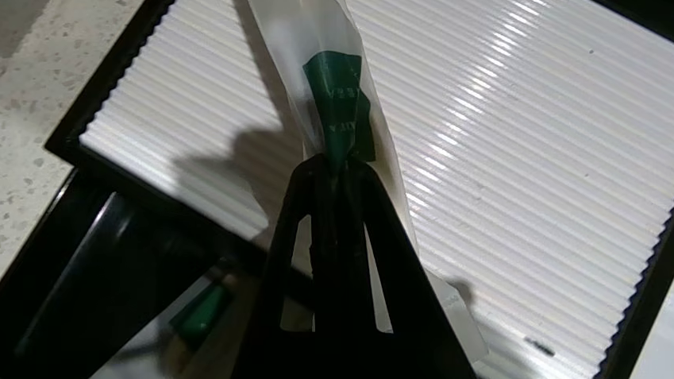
From this vantage point, how far off is the spot at pixel (544, 59)?
=> about 8.2 inches
Say the depth of the spot at pixel (28, 325).
=> about 8.5 inches
Of the spot at pixel (127, 319) and the spot at pixel (507, 233), which has the smaller depth?
=> the spot at pixel (507, 233)
i need the depth for the spot at pixel (161, 55)
=> about 7.7 inches
